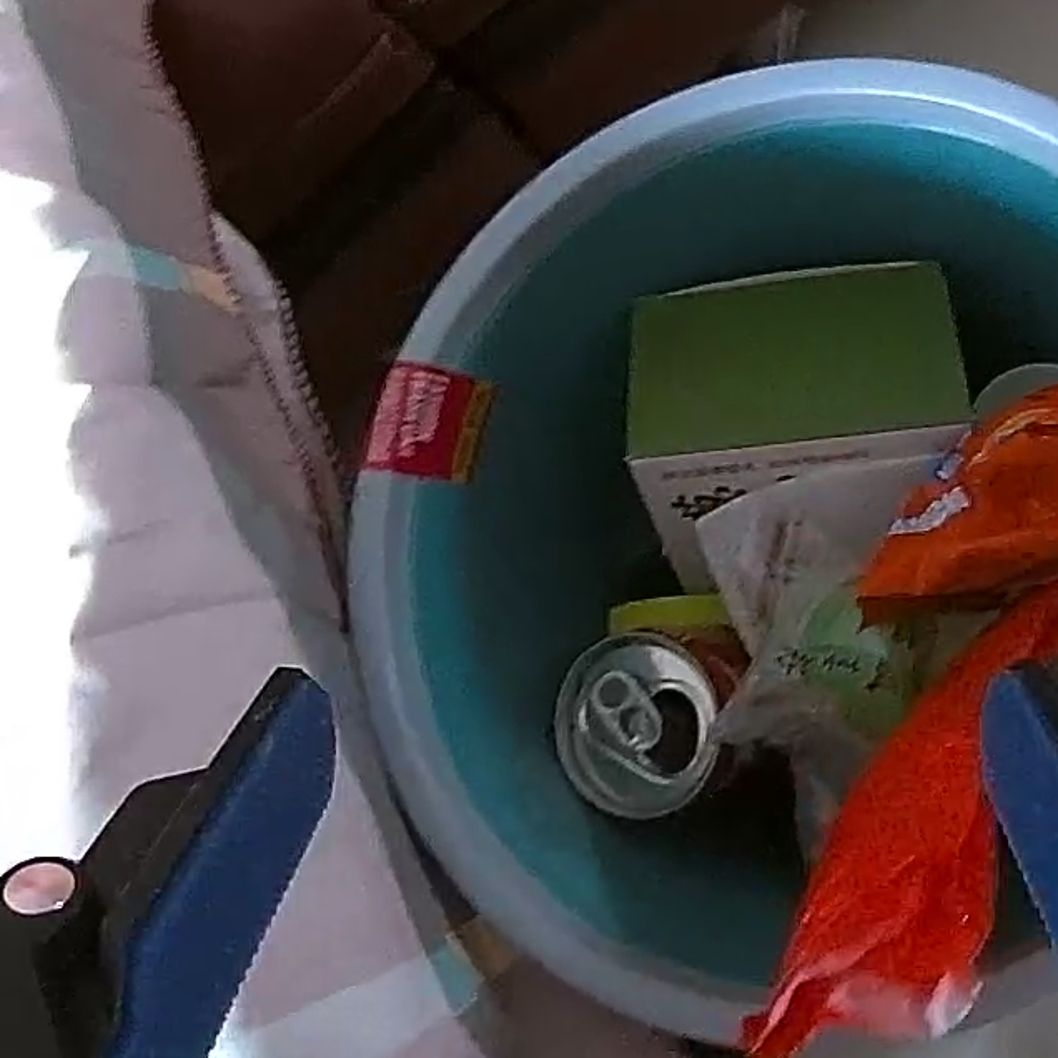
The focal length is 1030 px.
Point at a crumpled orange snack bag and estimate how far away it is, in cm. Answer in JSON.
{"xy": [1027, 494], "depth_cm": 23.4}
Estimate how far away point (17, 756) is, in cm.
20.8
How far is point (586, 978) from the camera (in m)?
0.205
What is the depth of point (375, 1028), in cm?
17.2
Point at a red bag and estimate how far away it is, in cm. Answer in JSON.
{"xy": [894, 877], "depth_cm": 15.3}
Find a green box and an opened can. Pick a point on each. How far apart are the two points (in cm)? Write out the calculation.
Green box: at (794, 353), depth ≈ 28.9 cm
Opened can: at (636, 719), depth ≈ 28.5 cm
Difference across the image ≈ 11.4 cm
Depth difference = 28.9 - 28.5 = 0.4 cm
Distance = √(difference across the image² + depth difference²) = √(11.4² + 0.4²) = 11.4 cm
